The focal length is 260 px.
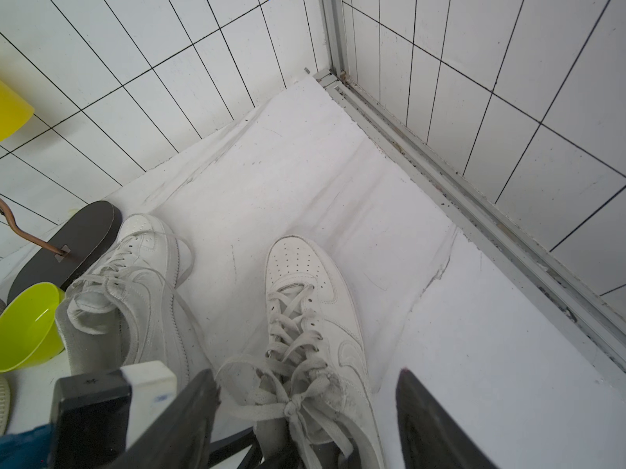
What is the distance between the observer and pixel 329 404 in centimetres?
19.3

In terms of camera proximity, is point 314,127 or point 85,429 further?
point 314,127

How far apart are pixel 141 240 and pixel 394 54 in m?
0.451

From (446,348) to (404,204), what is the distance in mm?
171

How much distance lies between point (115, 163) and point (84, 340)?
33.9cm

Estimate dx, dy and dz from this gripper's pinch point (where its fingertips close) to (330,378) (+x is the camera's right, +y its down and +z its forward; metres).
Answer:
(0.016, 0.052, 0.107)

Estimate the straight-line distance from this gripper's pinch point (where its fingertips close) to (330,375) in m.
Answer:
0.121

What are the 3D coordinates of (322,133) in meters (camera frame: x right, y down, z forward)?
(0.017, -0.167, 0.465)

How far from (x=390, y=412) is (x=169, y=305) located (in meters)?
0.314

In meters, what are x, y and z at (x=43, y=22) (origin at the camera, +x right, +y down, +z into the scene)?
(-0.364, -0.268, 0.344)

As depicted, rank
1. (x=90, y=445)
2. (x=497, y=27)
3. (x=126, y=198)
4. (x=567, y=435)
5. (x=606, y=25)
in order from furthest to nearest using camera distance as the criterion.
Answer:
(x=126, y=198) → (x=497, y=27) → (x=567, y=435) → (x=606, y=25) → (x=90, y=445)

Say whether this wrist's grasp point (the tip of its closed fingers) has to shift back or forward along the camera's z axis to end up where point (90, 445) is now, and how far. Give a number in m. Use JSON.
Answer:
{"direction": "forward", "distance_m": 0.022}

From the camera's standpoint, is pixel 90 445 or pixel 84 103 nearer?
pixel 90 445

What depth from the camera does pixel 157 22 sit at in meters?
0.395

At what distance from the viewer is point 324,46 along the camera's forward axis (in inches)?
20.84

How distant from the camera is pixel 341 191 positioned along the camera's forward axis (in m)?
0.396

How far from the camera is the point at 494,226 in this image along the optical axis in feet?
1.121

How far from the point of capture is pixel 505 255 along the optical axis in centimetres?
32.6

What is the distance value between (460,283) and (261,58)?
1.595ft

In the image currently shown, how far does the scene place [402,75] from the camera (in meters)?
0.408

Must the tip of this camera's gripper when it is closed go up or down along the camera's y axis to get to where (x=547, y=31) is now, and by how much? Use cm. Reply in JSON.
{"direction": "up", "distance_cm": 20.5}

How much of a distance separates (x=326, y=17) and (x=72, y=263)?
61.1 cm

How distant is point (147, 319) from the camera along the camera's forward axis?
309 mm

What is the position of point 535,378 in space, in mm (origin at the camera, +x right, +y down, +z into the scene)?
(203, 123, 246)

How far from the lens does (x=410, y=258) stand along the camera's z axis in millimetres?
325

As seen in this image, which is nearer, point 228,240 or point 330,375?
point 330,375

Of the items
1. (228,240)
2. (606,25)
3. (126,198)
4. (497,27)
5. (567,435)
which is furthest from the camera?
(126,198)
